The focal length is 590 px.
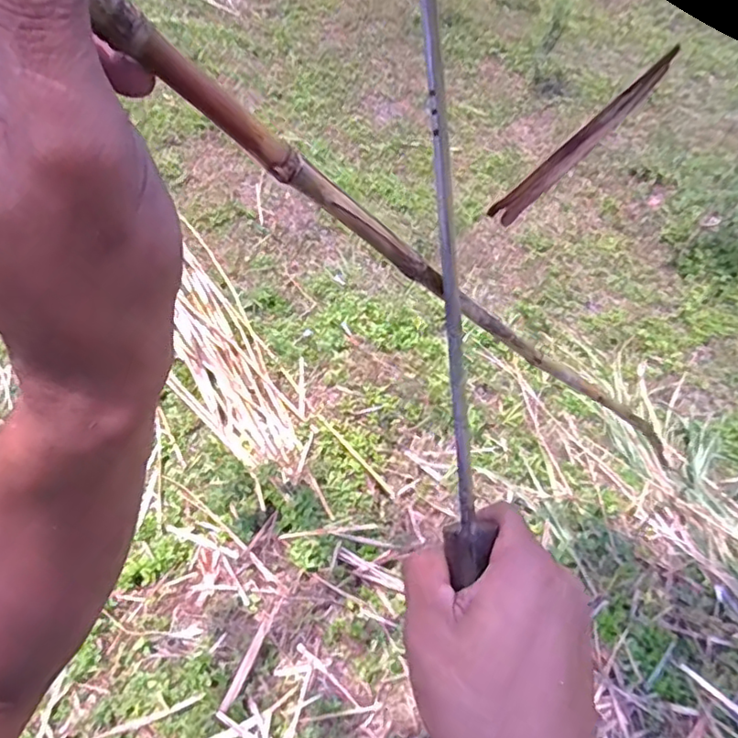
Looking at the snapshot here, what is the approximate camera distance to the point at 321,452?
1988 mm

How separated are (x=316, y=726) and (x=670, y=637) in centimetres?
92.5

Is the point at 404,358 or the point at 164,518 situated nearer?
the point at 164,518

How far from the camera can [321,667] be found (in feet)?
4.701

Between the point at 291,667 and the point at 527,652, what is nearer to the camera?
the point at 527,652

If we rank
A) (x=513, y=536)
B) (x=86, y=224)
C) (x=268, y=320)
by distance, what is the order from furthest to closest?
(x=268, y=320)
(x=513, y=536)
(x=86, y=224)

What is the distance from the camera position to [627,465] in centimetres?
270.9

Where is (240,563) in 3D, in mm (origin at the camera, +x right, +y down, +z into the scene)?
(-378, 571, 1723)

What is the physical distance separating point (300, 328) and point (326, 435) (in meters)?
0.706

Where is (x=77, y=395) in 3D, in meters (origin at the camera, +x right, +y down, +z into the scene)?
(-0.084, 0.007, 0.168)

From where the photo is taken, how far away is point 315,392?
218.7 cm

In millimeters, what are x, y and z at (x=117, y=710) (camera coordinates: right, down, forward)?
(-601, 815, 1402)

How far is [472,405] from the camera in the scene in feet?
7.618

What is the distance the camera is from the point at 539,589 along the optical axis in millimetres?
248

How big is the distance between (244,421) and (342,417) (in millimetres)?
411

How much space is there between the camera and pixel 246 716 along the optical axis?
4.409 ft

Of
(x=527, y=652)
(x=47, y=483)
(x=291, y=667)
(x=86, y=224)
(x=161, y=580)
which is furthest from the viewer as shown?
(x=161, y=580)

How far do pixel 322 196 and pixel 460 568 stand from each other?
0.173m

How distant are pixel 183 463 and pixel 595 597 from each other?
57.16 inches

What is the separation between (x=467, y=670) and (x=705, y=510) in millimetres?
2748

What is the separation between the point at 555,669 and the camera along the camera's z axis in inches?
9.03

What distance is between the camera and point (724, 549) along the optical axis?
88.13 inches

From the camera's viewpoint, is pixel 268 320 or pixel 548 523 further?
pixel 268 320
